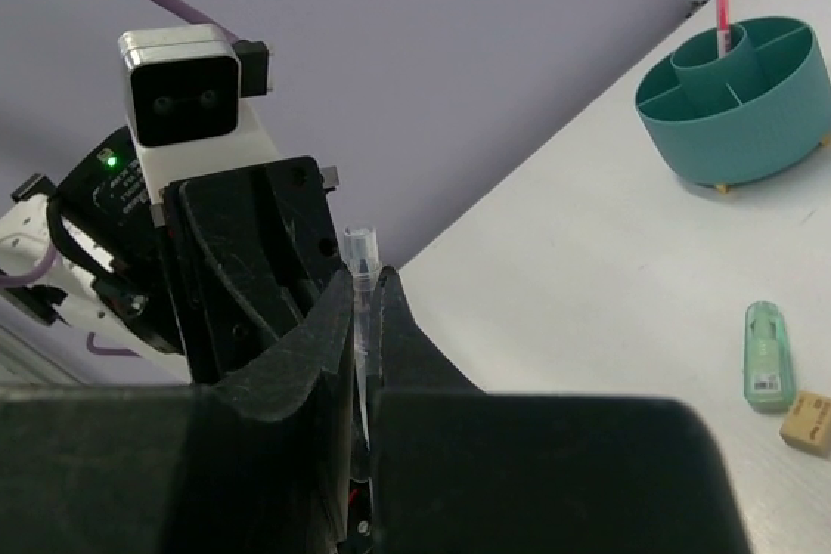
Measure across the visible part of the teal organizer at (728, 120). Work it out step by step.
Actual span: about 14.4 cm
Opposite edges: (712, 30), (759, 178)
Span in pixels = sqrt((759 - 712)^2 + (178 - 30)^2) = 155 px
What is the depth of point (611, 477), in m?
0.03
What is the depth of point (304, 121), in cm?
75.1
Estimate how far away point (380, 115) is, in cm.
78.2
